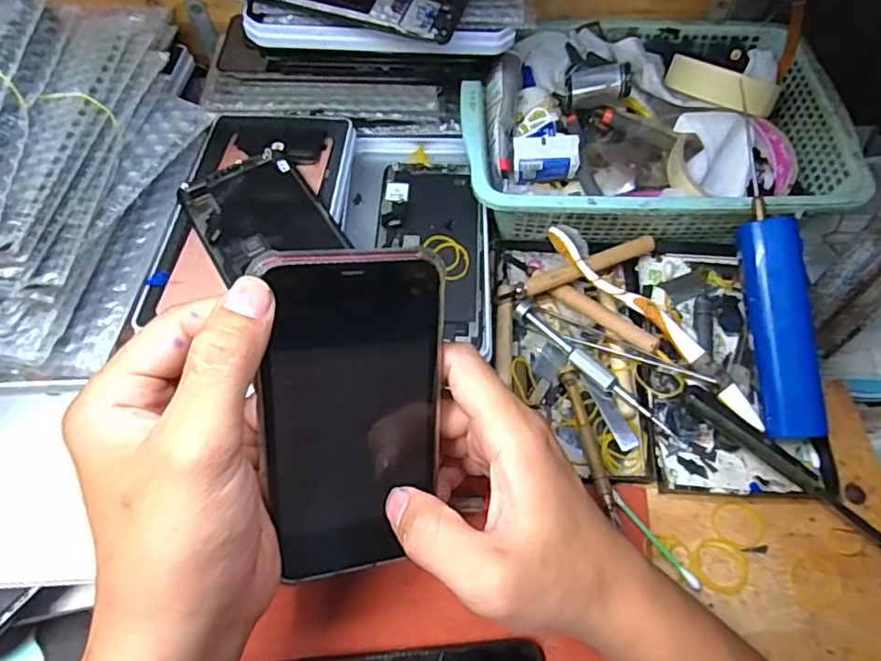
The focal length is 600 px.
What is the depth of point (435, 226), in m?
0.410
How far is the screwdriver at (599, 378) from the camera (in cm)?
38.2
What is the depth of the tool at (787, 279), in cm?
37.2
